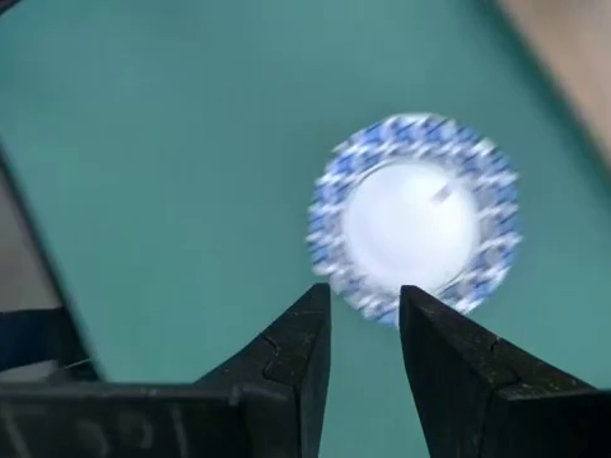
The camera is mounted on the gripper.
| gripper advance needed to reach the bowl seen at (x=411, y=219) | 0.274 metres |
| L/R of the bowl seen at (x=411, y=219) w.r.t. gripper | Right |
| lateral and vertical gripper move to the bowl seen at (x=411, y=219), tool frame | 0.067 metres right, 0.071 metres down |
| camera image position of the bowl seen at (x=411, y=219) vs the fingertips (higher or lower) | Higher |
